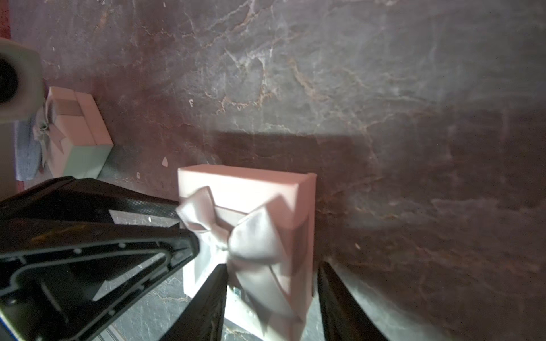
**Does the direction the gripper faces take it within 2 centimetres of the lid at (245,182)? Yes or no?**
no

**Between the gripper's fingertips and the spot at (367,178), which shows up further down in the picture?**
In the picture, the gripper's fingertips appear further down.

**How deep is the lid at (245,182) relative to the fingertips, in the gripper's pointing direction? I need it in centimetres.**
I'd say 1 centimetre.

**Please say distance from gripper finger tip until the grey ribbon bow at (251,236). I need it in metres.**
0.03 metres in a straight line.

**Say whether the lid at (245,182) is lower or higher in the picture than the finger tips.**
The lid at (245,182) is higher in the picture.

